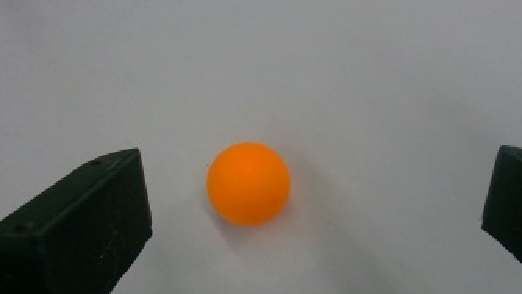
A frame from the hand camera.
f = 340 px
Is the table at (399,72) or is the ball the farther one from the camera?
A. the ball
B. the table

B

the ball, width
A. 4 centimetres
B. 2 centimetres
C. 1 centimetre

A

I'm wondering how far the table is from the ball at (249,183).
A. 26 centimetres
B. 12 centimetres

B

